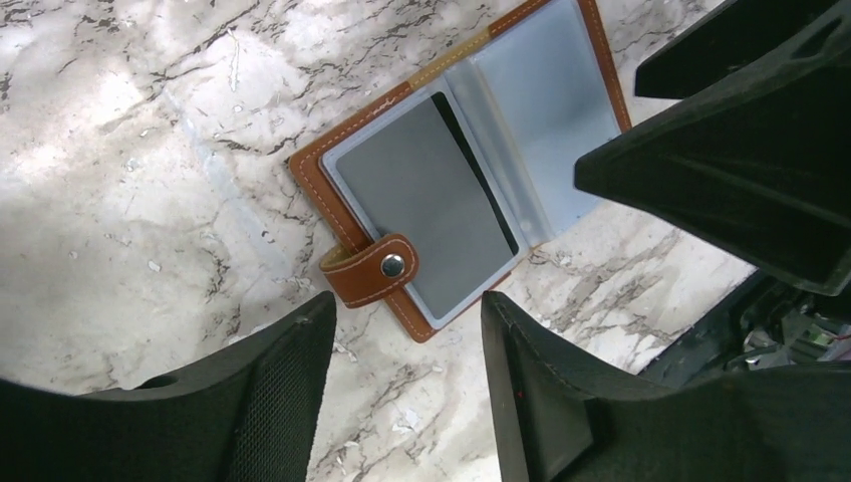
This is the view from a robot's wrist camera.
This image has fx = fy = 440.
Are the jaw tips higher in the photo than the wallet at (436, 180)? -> no
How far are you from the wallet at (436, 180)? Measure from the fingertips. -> approx. 5.8 centimetres
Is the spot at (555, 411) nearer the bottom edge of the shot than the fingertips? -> yes
